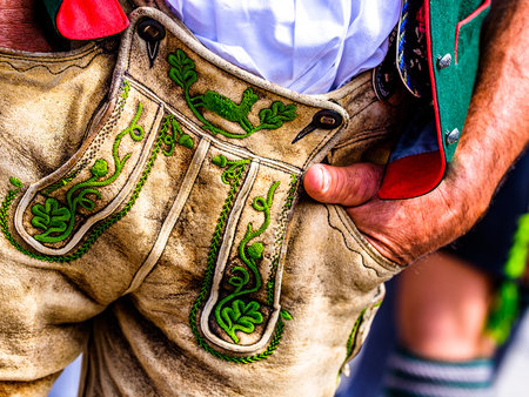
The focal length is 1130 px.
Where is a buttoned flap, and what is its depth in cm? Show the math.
Location: (226, 93)
Edge pixels: (122, 41), (327, 147)
Span in the image = sqrt((327 - 122)**2 + (147 - 41)**2) = 231 px
Physical span ~ 19.5 cm
Distance = focal length * physical span / span in the image = 1130 * 19.5 / 231 = 95.4 cm
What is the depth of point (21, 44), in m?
0.94
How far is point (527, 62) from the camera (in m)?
1.10
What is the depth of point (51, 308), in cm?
101.2
